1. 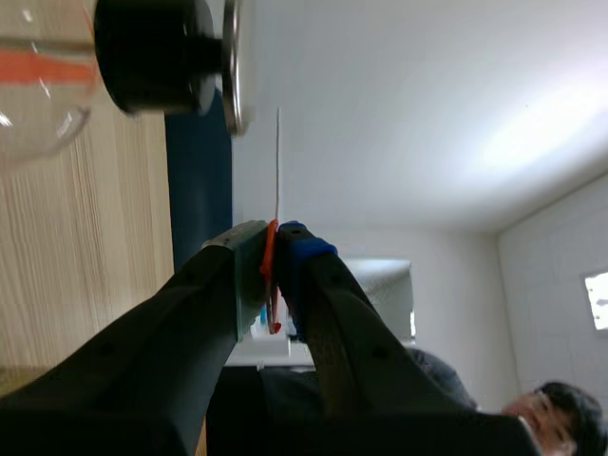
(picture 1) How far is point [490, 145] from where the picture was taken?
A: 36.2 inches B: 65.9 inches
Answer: B
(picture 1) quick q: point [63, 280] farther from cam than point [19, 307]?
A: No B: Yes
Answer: B
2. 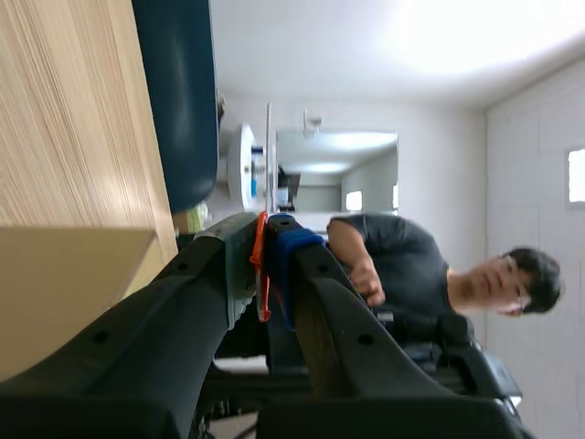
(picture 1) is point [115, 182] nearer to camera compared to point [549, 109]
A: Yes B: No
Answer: A
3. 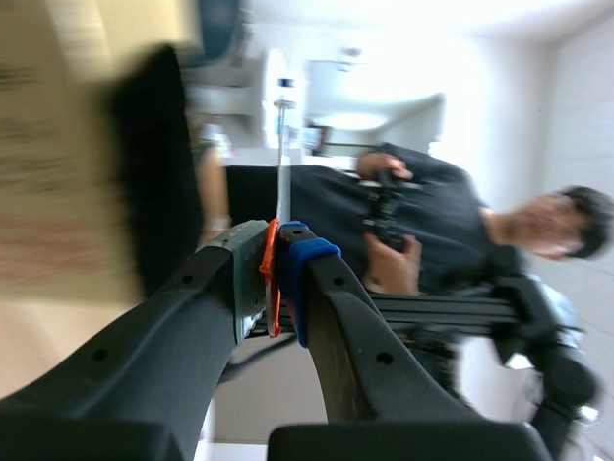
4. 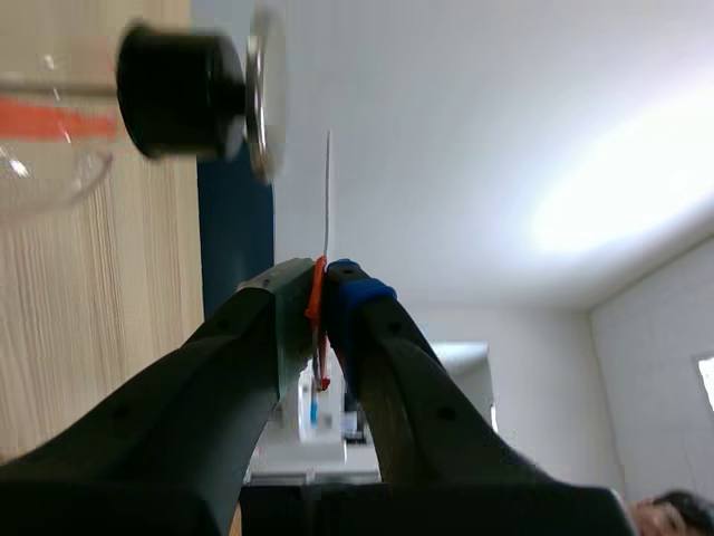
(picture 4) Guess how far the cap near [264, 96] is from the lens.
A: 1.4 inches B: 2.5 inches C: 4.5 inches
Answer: C
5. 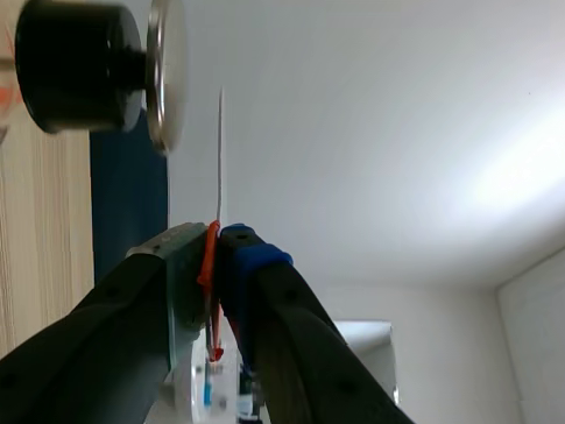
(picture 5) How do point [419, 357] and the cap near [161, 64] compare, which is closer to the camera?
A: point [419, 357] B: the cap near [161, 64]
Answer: B
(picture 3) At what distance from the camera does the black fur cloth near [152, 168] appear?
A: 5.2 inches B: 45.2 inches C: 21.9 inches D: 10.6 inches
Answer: A
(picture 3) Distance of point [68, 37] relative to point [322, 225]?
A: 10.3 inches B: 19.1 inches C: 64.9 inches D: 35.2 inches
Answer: D
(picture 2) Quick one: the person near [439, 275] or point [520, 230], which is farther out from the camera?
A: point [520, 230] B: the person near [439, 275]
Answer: A
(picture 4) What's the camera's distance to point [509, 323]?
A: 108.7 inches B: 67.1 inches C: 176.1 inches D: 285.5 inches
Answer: A
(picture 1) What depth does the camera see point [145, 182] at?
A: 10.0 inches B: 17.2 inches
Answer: B
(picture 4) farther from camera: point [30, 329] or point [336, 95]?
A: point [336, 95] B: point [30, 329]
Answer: A
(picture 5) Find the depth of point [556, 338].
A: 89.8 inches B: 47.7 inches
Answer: A
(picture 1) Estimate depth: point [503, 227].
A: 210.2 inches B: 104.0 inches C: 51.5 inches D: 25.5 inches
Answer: B
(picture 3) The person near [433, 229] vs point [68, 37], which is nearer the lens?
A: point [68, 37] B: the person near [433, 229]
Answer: A
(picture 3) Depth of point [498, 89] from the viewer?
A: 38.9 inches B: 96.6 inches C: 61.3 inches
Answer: B
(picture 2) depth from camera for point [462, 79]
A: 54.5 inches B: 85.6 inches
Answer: B
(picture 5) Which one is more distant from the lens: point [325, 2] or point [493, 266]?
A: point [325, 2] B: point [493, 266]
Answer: B
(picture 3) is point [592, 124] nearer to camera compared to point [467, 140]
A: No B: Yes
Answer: B
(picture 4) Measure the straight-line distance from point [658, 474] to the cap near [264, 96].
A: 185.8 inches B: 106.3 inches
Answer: B
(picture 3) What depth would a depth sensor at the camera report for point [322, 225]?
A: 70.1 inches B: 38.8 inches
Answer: B
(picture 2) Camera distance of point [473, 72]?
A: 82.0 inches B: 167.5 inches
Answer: A
